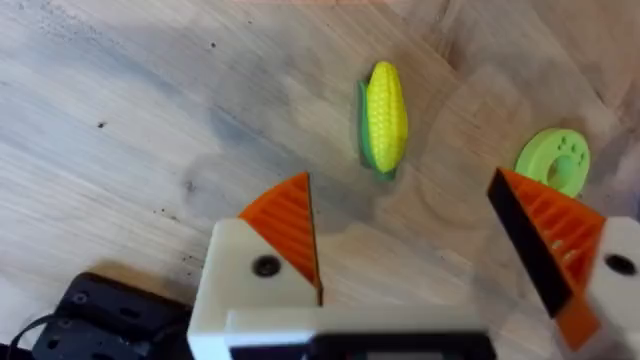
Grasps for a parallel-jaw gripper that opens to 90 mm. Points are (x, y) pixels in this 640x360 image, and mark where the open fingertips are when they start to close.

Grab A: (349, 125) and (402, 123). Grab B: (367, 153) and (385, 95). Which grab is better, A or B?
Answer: A

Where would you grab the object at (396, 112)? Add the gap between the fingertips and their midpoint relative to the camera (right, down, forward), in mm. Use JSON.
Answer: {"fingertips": [[338, 111], [413, 119]], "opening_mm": 73, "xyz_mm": [51, -58, 310]}

